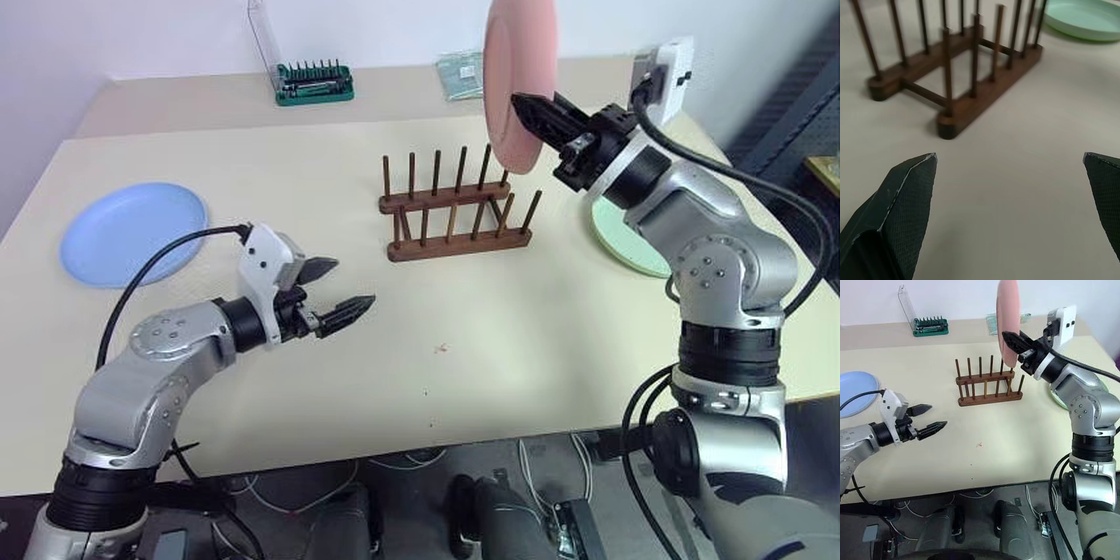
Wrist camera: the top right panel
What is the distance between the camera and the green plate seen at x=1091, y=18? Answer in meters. 0.440
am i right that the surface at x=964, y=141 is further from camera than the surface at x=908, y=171 Yes.
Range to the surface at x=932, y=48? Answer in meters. 0.296
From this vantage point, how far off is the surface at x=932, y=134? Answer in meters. 0.214
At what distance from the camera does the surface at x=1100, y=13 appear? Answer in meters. 0.460
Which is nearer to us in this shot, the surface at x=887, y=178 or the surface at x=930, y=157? surface at x=887, y=178
